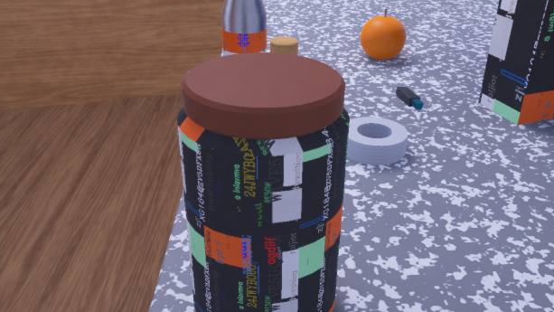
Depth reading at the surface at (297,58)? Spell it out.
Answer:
Twenty-nine centimetres
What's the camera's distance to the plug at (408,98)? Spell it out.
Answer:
Fifty-nine centimetres
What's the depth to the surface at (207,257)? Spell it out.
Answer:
Twenty-seven centimetres
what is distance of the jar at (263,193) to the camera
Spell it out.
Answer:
Twenty-four centimetres
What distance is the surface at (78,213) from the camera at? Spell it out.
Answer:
Two hundred three centimetres
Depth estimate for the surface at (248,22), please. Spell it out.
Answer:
Fifty-two centimetres
